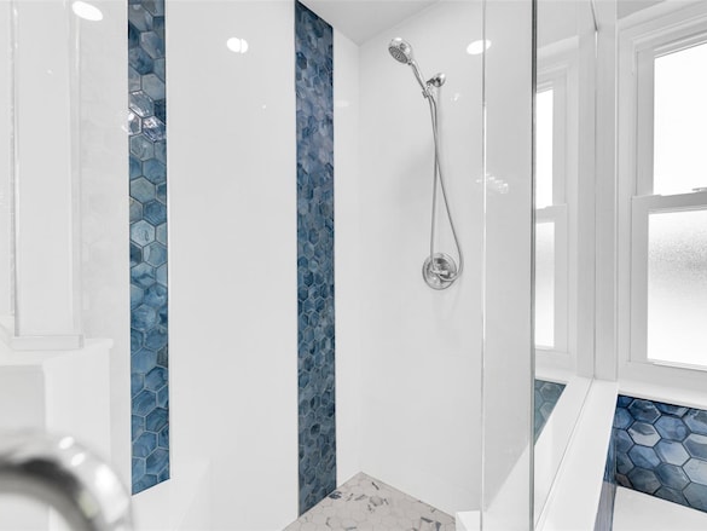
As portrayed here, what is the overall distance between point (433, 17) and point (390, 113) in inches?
15.9

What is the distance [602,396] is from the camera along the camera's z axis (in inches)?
47.3

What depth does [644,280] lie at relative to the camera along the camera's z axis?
1.46 metres

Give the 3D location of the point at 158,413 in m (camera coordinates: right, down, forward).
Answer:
(-0.56, 0.43, 1.05)

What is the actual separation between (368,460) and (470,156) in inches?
57.8

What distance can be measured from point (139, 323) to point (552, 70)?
46.5 inches

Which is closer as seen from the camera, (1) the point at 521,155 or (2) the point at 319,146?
(1) the point at 521,155

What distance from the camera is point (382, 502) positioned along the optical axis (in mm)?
1592

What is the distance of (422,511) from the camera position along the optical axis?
154cm

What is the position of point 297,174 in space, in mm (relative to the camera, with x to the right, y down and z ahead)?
(-230, -373, 1510)

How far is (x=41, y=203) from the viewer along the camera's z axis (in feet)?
1.81

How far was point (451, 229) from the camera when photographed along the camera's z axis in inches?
59.7

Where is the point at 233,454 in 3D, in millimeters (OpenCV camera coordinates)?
(-409, 643, 1247)

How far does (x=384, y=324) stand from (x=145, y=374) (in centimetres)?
104

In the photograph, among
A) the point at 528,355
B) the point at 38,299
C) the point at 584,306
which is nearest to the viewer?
the point at 528,355

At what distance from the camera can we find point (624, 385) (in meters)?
1.45

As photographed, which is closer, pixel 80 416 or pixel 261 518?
pixel 80 416

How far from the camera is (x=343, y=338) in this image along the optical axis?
175cm

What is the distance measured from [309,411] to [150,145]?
1.16m

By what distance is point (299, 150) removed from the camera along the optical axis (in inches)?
59.6

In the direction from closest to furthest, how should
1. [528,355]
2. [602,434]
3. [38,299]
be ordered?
[528,355] → [38,299] → [602,434]

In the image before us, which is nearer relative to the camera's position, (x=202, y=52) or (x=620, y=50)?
(x=202, y=52)
